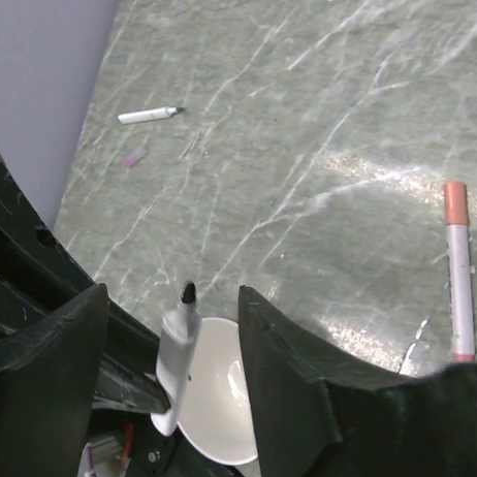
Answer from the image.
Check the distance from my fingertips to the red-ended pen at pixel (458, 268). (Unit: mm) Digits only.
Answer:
224
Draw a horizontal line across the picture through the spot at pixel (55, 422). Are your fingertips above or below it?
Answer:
above
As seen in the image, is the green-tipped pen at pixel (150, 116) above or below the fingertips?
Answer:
above
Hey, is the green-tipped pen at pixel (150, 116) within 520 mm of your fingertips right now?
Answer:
yes
